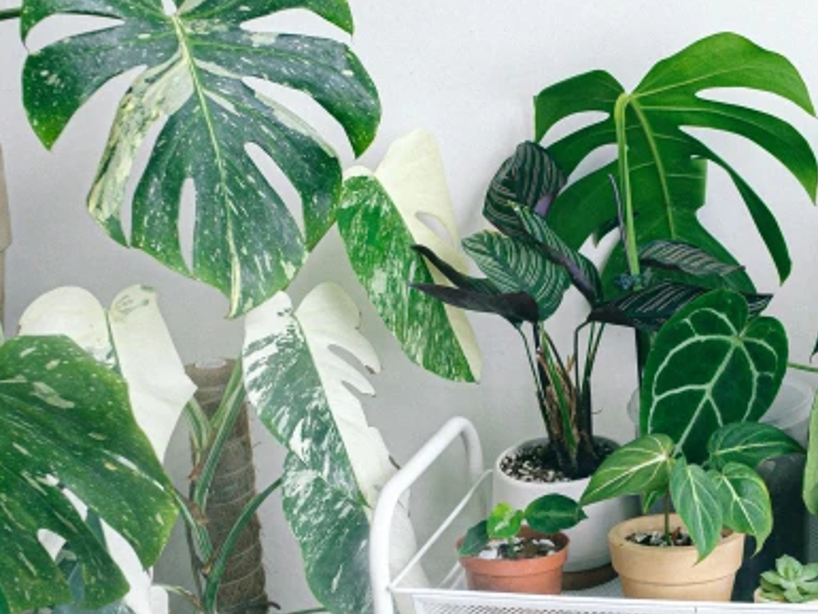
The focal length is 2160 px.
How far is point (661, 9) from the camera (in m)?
1.619
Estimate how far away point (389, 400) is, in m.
1.799
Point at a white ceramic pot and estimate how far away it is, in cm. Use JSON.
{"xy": [574, 489], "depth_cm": 155.6}
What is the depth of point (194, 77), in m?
1.406
